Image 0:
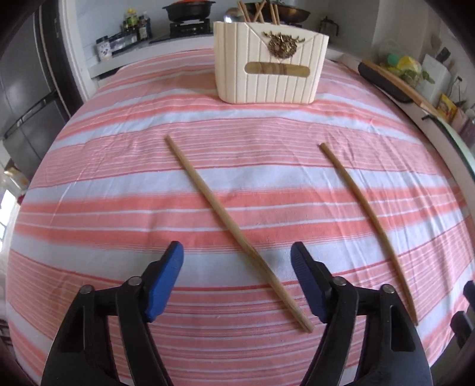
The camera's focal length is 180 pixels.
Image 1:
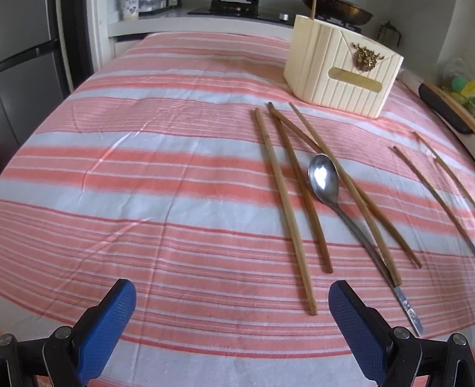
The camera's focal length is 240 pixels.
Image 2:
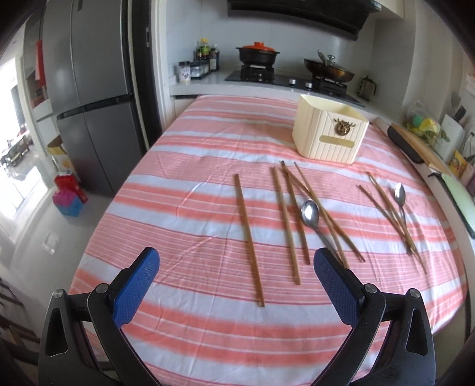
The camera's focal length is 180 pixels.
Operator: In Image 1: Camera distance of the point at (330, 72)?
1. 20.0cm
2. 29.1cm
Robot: 2
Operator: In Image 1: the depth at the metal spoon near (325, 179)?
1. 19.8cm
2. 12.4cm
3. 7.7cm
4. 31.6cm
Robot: 1
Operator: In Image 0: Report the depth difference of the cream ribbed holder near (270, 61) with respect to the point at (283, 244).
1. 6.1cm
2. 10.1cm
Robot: 1
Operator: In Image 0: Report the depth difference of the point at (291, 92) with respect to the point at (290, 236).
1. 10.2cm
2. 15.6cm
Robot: 1
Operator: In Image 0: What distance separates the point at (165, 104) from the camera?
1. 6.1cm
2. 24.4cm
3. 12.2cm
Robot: 2
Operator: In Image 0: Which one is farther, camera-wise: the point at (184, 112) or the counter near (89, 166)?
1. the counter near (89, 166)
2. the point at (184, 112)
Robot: 2
